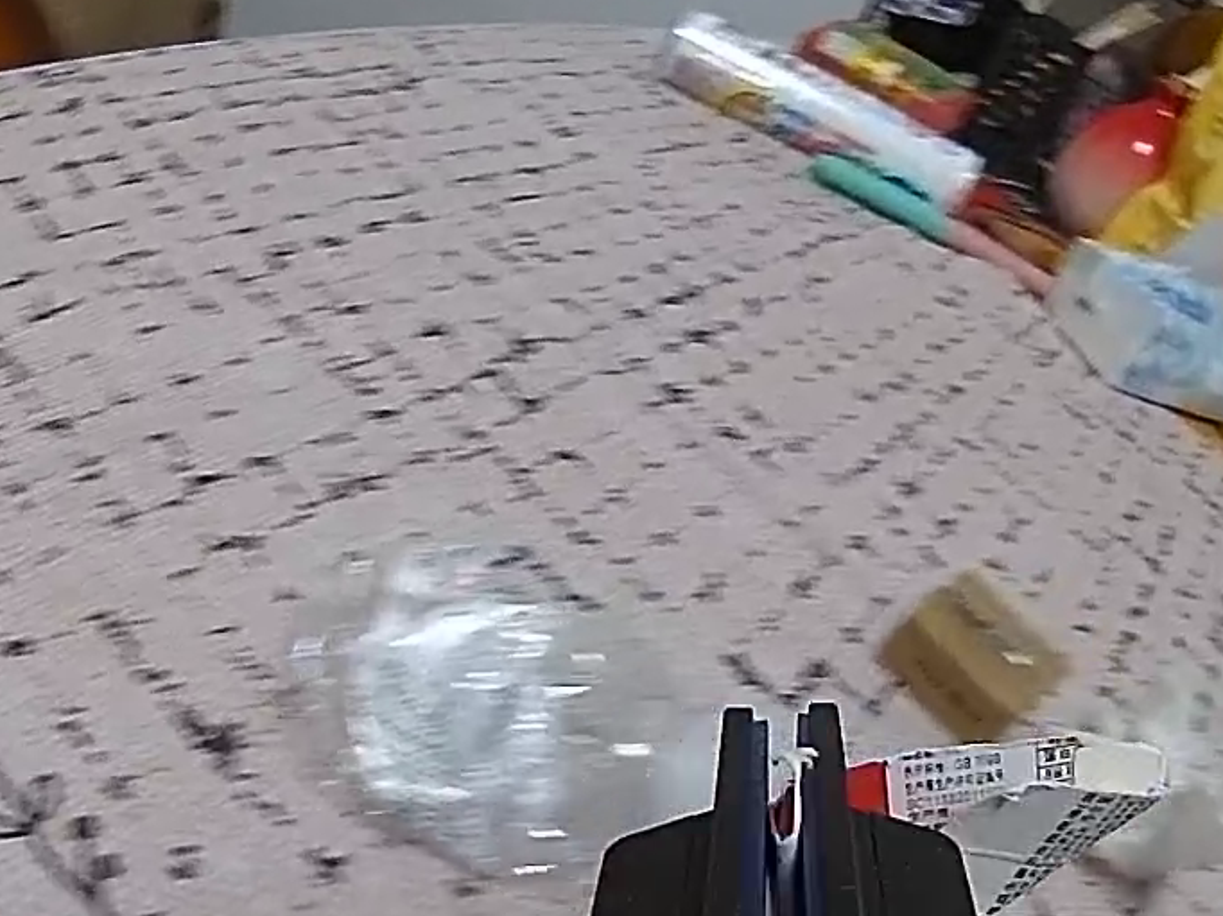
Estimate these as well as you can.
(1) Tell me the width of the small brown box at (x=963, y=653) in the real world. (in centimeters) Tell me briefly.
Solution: Best guess: 4.6 cm.
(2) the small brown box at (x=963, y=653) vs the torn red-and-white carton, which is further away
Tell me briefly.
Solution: Looks like the small brown box.
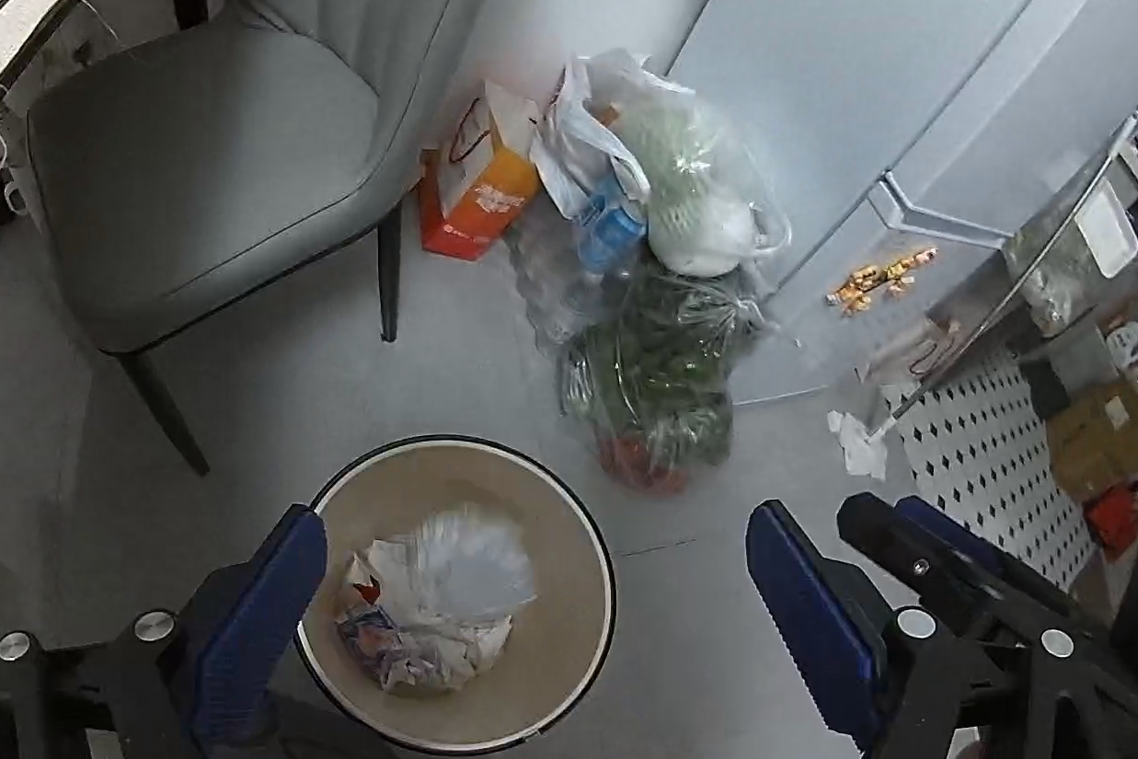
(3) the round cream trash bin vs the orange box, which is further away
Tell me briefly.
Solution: Looks like the orange box.
